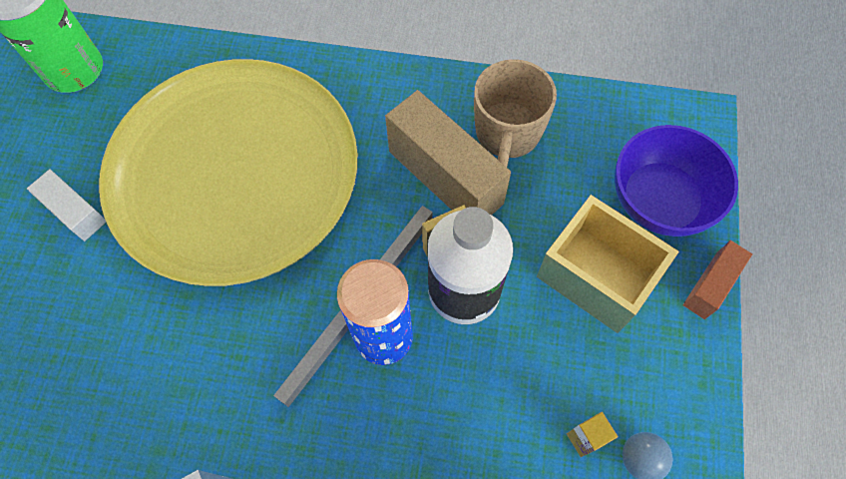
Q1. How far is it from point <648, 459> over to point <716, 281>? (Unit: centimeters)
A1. 17.3cm

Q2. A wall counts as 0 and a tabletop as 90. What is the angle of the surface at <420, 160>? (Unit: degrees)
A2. 0°

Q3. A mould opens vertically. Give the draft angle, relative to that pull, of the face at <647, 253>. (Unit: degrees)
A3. 0°

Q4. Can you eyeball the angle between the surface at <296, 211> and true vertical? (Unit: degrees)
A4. 90°

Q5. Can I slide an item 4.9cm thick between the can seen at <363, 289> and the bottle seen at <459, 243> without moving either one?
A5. No

